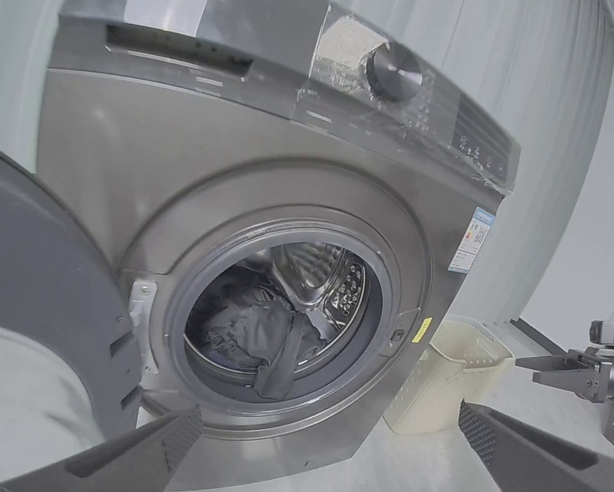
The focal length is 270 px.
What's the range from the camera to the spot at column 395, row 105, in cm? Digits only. 25.3
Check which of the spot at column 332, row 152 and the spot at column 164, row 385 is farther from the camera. spot at column 164, row 385
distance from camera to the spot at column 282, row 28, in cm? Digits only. 19.4
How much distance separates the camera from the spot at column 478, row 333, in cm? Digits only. 88.1
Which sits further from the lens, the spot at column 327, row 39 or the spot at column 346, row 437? spot at column 346, row 437
